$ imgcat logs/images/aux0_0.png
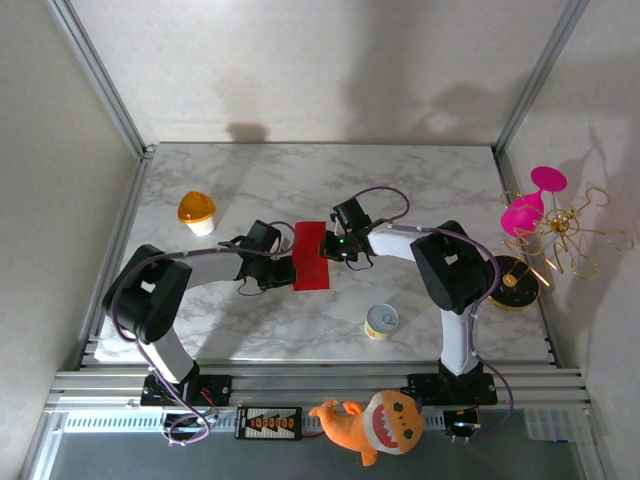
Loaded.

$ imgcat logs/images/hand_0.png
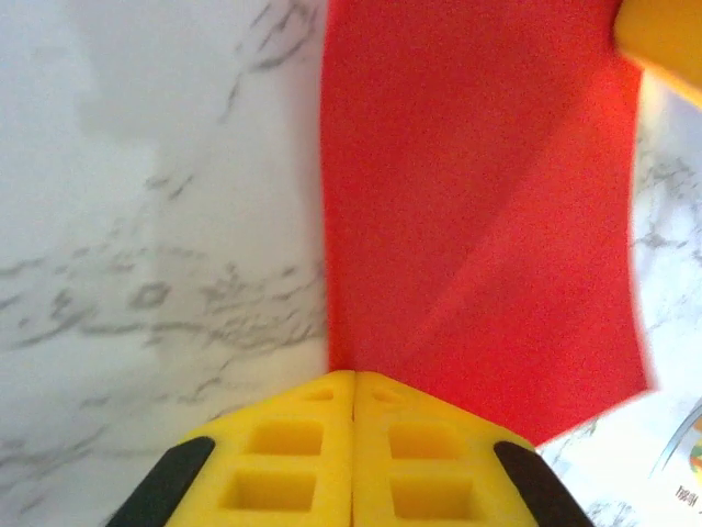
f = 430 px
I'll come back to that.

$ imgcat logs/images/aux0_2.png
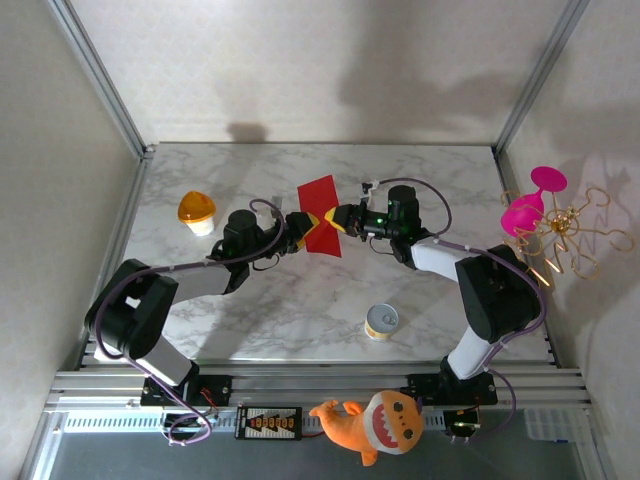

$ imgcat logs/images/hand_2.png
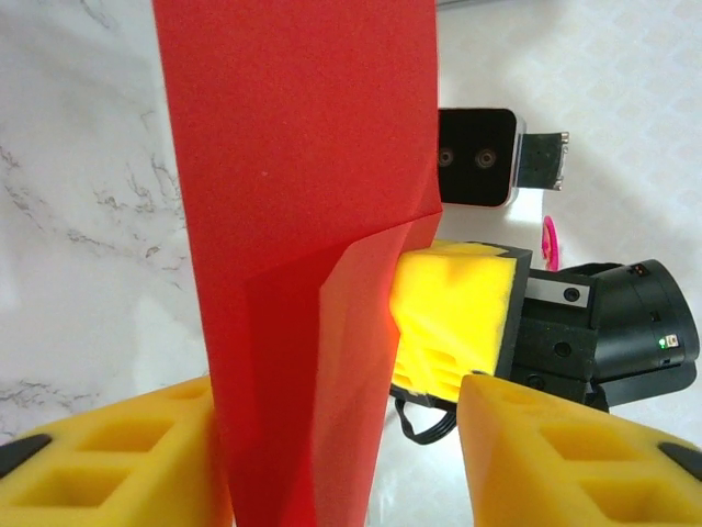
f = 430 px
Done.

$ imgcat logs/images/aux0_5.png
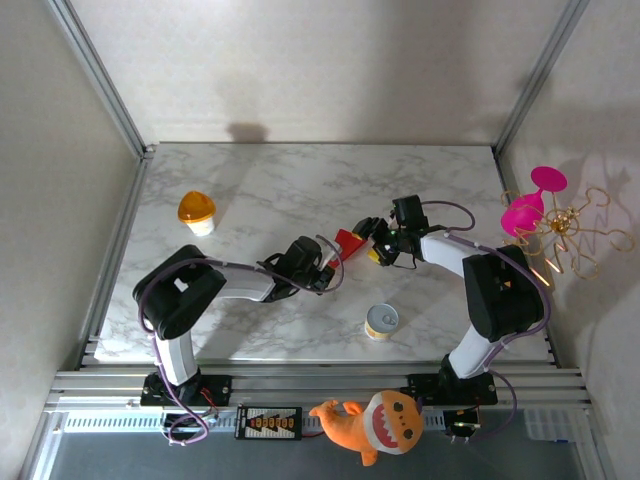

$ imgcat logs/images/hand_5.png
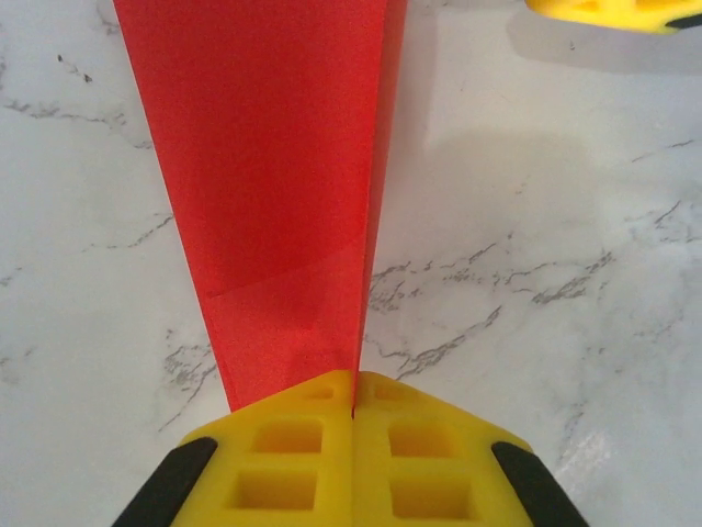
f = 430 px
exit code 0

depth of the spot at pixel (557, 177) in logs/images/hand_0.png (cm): 11
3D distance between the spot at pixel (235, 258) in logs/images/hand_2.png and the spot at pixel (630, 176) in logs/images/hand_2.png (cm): 71
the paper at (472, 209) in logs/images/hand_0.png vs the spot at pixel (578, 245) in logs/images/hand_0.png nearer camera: paper at (472, 209) in logs/images/hand_0.png
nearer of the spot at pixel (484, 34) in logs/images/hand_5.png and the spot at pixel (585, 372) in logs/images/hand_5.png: spot at pixel (585, 372) in logs/images/hand_5.png
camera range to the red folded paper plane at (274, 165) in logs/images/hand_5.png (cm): 12
